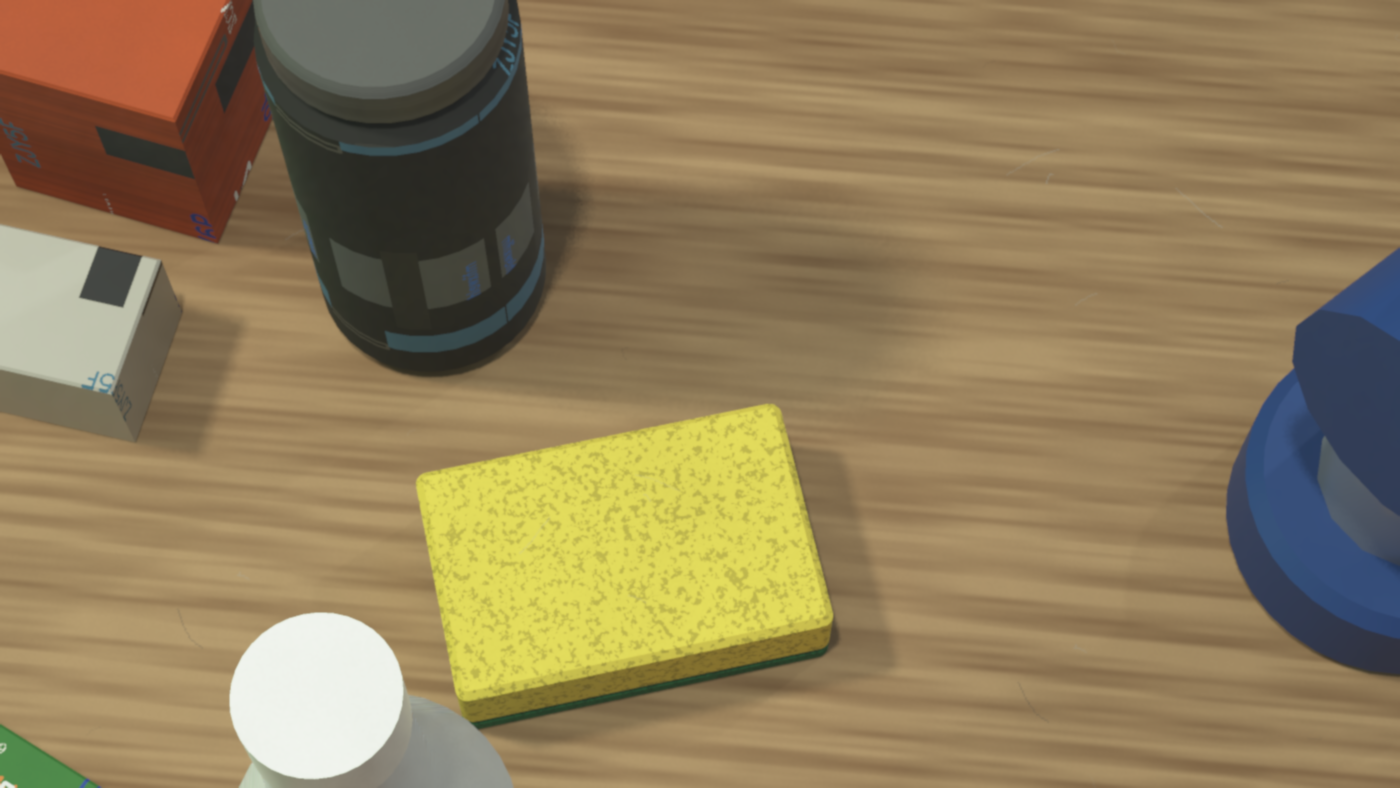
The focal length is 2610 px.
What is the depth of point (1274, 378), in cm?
73.2
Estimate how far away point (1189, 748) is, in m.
0.688
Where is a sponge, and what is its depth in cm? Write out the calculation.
Location: (624, 565)
Endpoints: (439, 603), (810, 528)
Span in the image = sqrt((810 - 439)^2 + (603 - 528)^2) = 379 px
Real span: about 9.8 cm
Distance = focal length * real span / span in the image = 2610 * 9.8 / 379 = 67.5 cm
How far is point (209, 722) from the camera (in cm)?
69.0
